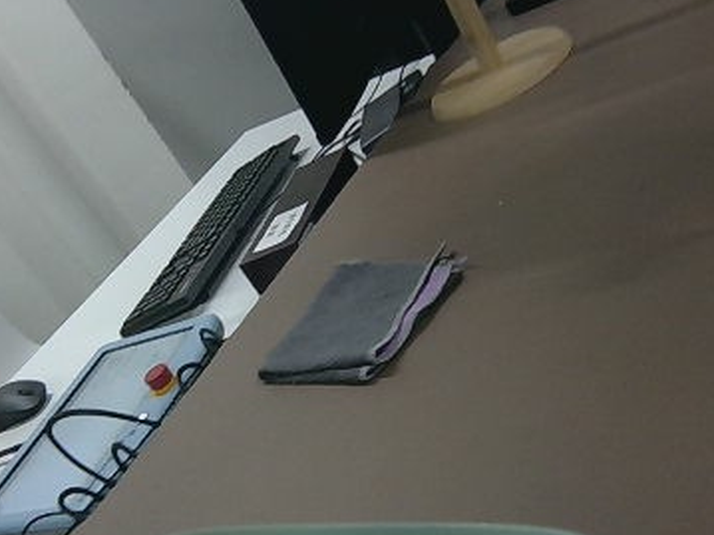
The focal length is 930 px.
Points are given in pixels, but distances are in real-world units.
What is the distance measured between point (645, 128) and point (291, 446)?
0.397 meters

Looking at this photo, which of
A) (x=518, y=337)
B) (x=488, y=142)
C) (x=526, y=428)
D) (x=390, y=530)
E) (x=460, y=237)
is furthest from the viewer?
(x=488, y=142)

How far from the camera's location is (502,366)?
0.540m

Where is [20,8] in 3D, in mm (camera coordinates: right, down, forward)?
(-876, -675, 2389)

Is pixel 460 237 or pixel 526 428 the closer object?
pixel 526 428

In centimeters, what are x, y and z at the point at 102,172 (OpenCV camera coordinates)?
(-70.0, -26.3, 252.0)

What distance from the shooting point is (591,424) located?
17.84 inches

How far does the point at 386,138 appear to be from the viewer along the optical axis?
1124mm

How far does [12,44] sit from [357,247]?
188.4 cm

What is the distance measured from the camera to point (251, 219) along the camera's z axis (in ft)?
4.565

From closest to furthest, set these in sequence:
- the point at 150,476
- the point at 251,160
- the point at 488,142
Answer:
the point at 150,476, the point at 488,142, the point at 251,160

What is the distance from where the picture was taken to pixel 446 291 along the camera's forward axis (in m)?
0.665

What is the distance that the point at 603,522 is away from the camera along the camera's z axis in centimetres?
39.2

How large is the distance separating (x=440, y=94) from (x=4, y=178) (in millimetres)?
1878

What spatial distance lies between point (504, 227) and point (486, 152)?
19.5 centimetres

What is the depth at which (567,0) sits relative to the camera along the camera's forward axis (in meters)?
1.279

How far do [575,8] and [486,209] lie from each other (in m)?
0.580

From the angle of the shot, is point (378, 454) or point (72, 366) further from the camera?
point (72, 366)

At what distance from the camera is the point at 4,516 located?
84.2cm

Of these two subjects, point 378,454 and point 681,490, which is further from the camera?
point 378,454

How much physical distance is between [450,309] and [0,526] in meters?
0.476

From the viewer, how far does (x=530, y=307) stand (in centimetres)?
58.8

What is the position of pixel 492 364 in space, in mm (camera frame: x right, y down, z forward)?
(79, 57, 544)
